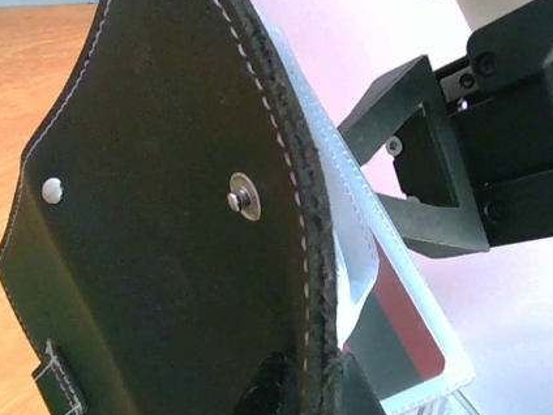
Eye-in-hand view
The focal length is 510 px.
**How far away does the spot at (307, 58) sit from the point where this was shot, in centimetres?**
70.3

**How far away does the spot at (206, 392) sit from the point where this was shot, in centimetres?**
9.8

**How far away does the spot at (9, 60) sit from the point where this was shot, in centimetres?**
59.6

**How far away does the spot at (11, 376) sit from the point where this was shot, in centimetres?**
42.4

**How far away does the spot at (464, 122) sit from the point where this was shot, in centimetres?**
16.8

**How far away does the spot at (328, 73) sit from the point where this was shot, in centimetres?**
69.6

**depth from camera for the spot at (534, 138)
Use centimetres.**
15.4

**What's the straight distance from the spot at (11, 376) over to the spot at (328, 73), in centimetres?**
50.8

